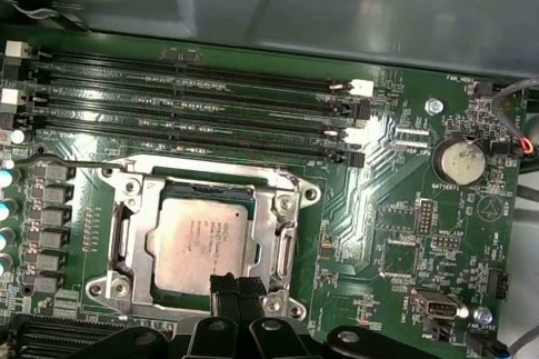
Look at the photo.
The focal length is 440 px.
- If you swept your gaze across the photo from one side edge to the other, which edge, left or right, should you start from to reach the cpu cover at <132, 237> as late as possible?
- Right.
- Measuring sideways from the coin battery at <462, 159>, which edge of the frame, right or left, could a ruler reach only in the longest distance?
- Left.
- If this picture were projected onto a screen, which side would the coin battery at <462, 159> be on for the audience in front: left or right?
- Right.
